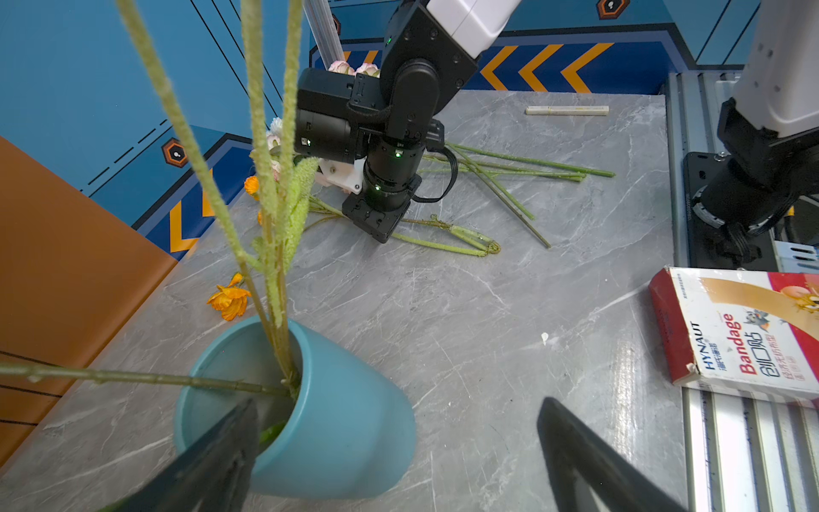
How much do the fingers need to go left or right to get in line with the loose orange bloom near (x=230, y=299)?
23.3 cm to the left
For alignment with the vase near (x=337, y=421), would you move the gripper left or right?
left
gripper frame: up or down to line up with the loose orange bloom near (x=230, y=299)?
down
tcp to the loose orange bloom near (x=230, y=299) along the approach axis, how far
27.5 cm
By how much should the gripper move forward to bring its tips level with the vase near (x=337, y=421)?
3.5 cm
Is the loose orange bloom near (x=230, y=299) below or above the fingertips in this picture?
above
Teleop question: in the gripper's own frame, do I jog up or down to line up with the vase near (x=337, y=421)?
down
